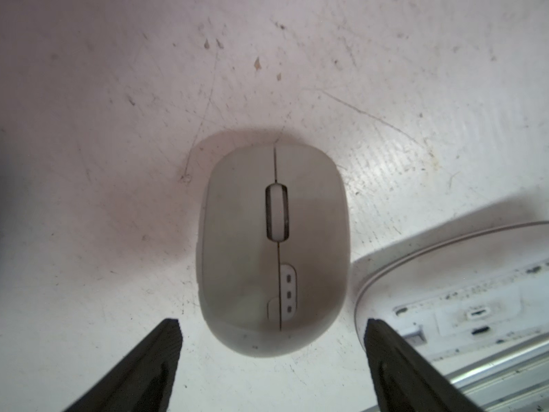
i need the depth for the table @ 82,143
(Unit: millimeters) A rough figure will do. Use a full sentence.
The z-distance from the camera to the table @ 82,143 is 99 mm.
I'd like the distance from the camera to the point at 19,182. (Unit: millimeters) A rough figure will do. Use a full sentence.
In camera coordinates, the point at 19,182 has a depth of 104 mm.
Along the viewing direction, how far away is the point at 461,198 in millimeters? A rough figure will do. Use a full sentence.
The camera sees the point at 461,198 at a depth of 114 mm.
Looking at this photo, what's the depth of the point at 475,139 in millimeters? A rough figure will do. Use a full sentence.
In camera coordinates, the point at 475,139 has a depth of 104 mm.
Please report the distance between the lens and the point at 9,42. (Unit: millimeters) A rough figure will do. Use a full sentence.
The point at 9,42 has a depth from the camera of 84 mm.
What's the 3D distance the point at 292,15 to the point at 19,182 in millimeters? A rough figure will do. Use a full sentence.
The point at 19,182 lies at a distance from the point at 292,15 of about 137 mm.
